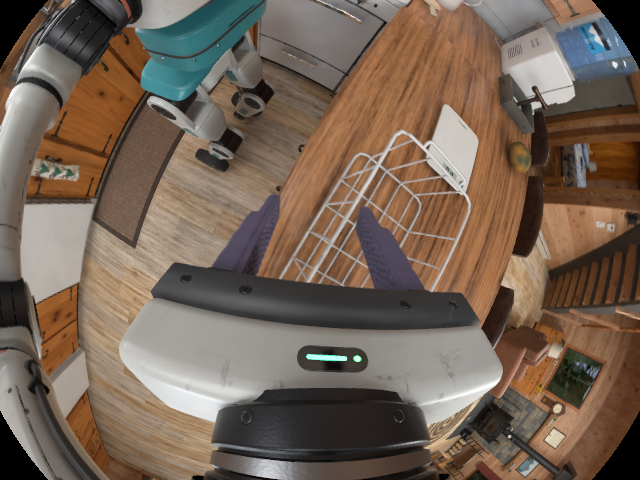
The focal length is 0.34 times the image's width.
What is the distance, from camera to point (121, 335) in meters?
1.082

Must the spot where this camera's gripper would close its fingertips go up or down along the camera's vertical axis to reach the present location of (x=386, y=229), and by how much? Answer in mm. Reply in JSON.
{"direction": "down", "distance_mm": 19}

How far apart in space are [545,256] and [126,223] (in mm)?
5261

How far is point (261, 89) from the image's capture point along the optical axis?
728mm

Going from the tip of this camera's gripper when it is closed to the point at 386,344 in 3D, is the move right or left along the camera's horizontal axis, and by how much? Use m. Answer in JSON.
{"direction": "right", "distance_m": 0.021}

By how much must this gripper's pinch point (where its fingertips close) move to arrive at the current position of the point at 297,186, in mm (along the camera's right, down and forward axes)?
(-42, -76, 202)

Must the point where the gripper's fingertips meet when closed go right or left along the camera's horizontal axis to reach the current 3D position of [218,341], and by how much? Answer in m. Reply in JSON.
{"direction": "left", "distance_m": 0.027}

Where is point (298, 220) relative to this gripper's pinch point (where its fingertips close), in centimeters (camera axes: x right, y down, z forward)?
(-4.0, -1.1, 21.1)

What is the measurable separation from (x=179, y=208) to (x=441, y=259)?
1353 millimetres

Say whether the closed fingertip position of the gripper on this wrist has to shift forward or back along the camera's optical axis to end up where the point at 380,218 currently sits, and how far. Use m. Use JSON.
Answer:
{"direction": "forward", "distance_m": 0.248}

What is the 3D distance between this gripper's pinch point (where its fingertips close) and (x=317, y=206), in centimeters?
22.0

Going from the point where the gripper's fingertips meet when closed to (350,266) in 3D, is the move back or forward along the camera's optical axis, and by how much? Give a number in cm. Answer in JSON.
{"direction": "forward", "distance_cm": 25.0}

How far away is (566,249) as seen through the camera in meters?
1.746

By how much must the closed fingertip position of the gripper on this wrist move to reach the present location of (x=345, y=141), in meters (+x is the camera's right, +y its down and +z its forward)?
(0.054, -0.177, 0.213)

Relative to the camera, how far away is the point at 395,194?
0.463m

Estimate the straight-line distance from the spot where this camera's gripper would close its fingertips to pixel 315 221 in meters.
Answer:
0.213

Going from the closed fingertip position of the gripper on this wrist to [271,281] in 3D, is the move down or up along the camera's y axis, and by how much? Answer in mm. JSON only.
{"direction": "down", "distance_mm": 42}

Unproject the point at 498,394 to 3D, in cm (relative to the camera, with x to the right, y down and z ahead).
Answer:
(237.9, 206.0, 168.3)

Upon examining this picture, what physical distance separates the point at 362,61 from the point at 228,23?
1.061 feet

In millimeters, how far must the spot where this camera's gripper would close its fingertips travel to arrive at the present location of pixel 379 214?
285
